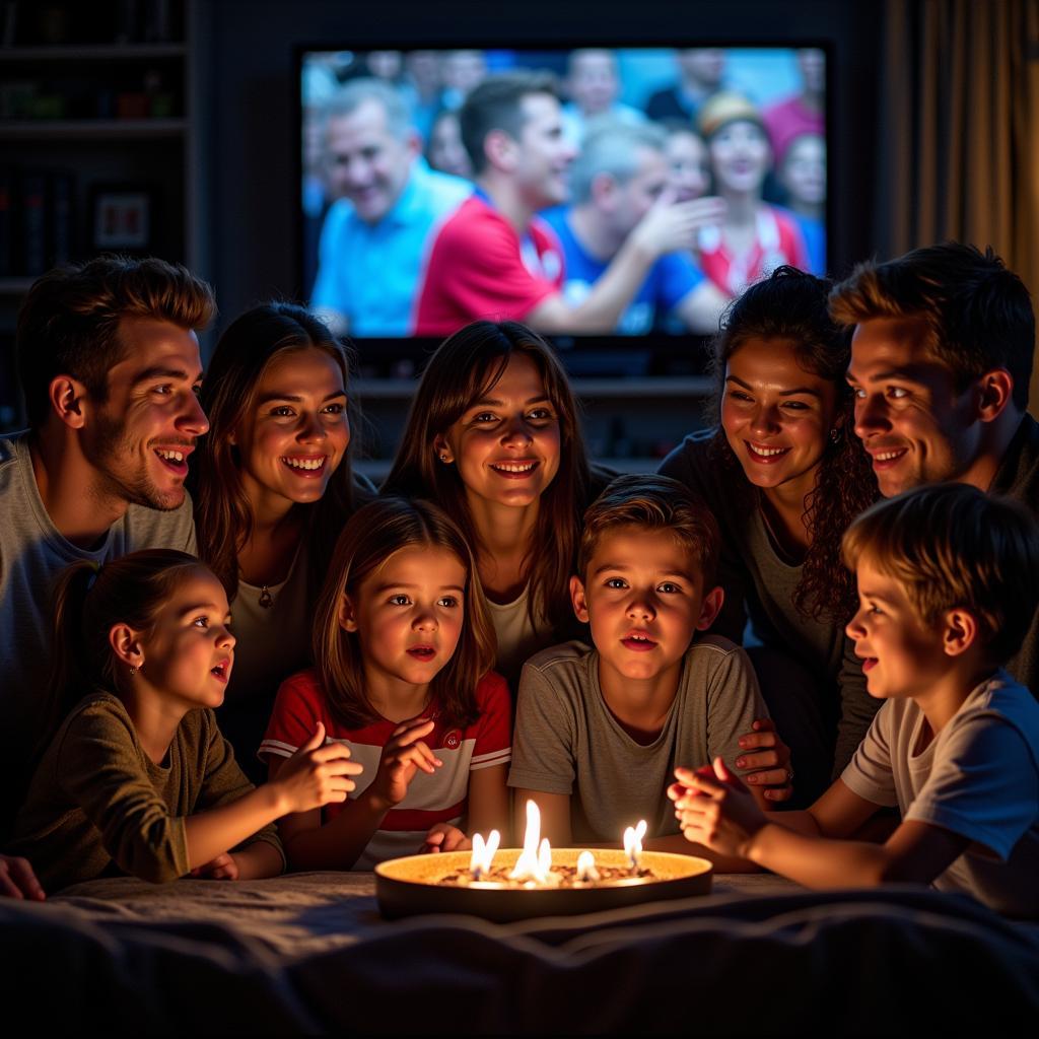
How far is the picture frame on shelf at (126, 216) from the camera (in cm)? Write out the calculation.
Edges: (122, 187), (122, 253)
True size: about 25.4 cm
Apparent size = 253 - 187 = 66 px
Focal length: about 1370 px
Depth = focal length * true size / apparent size = 1370 * 25.4 / 66 = 527.2 cm
